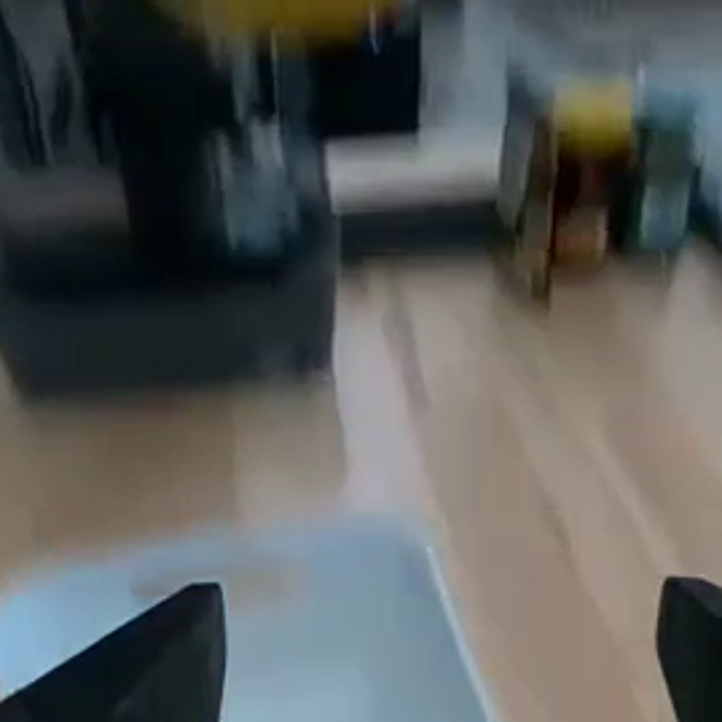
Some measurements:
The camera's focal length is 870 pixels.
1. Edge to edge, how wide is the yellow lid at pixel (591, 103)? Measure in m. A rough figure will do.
I'd say 0.05 m.
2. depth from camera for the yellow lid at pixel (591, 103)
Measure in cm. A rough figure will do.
51 cm.
